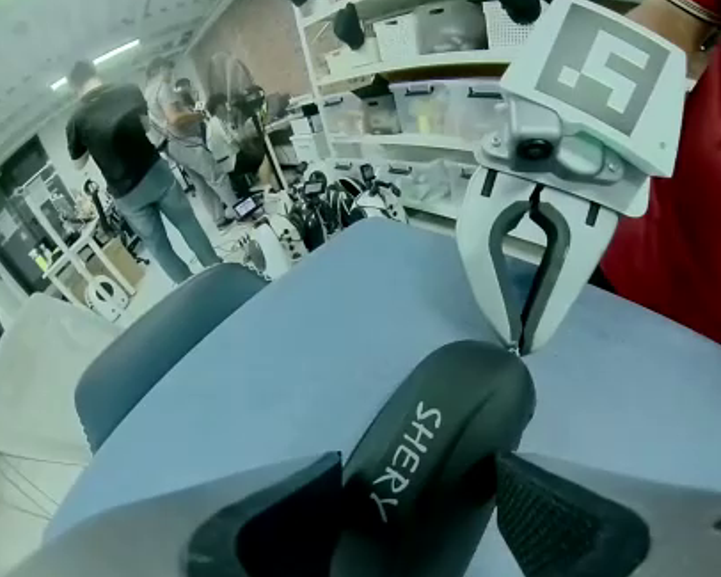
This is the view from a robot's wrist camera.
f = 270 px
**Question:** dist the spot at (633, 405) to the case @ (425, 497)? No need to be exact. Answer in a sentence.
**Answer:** The distance separating the spot at (633, 405) and the case @ (425, 497) is roughly 162 mm.

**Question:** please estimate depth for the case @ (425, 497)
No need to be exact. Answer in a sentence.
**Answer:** The range from the camera to the case @ (425, 497) is 84 mm.

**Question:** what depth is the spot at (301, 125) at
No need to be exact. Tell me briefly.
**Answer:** The depth at the spot at (301, 125) is 2480 mm.

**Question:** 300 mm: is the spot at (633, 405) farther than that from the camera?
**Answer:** no

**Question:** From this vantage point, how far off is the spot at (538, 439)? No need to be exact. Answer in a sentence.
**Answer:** The spot at (538, 439) has a depth from the camera of 124 mm.

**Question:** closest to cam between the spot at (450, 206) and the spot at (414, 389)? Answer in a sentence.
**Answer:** Out of the spot at (450, 206) and the spot at (414, 389), closest to the camera is the spot at (414, 389).

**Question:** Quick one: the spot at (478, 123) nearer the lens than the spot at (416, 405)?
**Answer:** no

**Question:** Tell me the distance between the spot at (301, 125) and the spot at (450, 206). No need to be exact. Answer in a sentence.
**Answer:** Between the spot at (301, 125) and the spot at (450, 206), the distance is 1766 mm.

